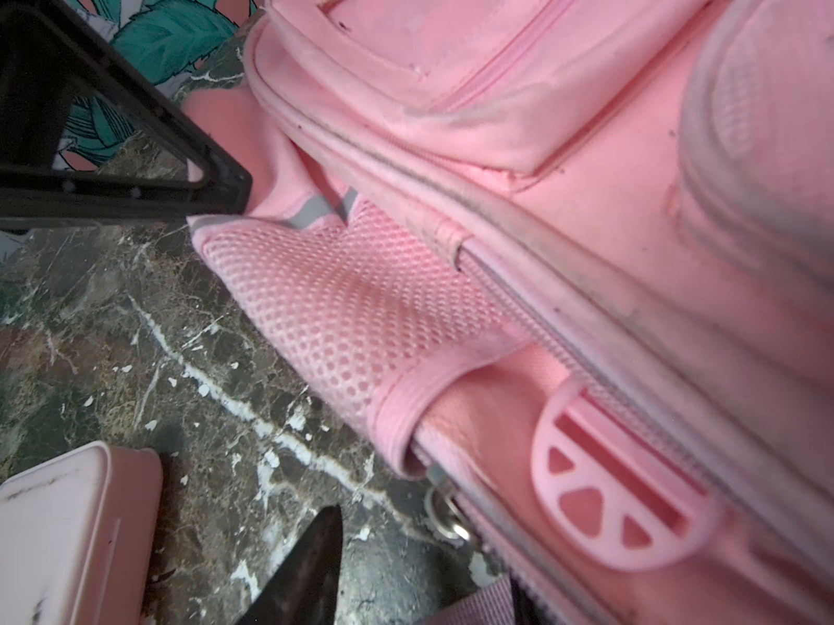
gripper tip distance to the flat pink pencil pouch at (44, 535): 160 mm.
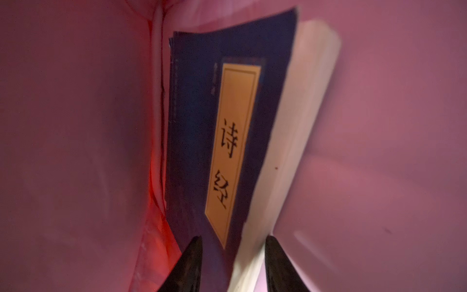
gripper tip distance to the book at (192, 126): 83 mm.
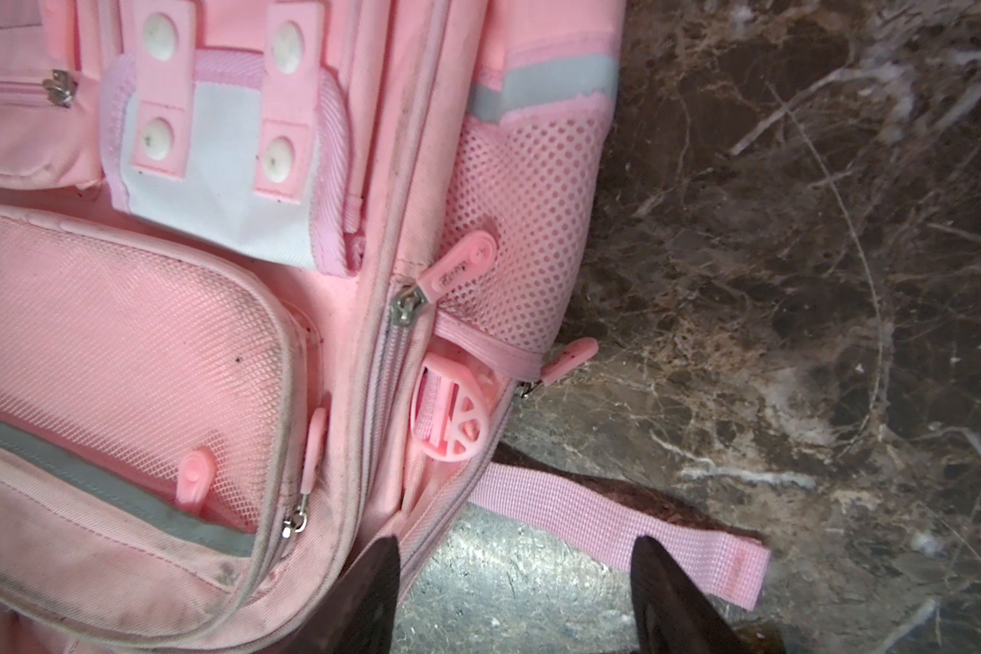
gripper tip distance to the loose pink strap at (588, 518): 79 mm.
